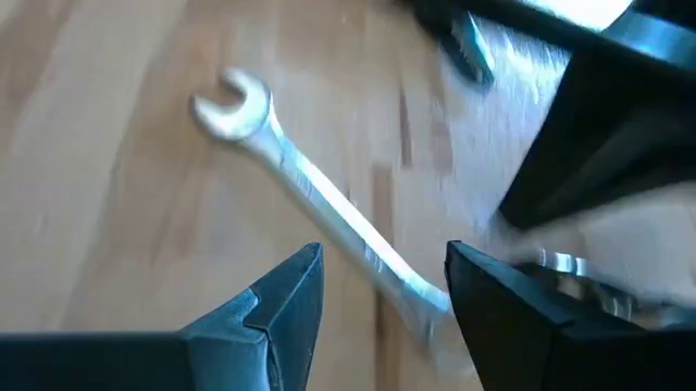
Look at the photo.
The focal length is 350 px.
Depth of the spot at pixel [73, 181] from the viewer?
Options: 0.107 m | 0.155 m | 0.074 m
0.107 m
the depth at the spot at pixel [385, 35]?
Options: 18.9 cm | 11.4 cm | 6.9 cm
18.9 cm
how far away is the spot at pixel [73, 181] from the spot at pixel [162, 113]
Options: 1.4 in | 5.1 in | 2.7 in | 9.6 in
1.4 in
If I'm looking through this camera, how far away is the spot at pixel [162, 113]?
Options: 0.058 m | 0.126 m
0.126 m
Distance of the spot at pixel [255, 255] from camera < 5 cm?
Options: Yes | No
No
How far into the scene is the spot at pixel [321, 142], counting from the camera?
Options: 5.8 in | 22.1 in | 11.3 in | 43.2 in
5.8 in
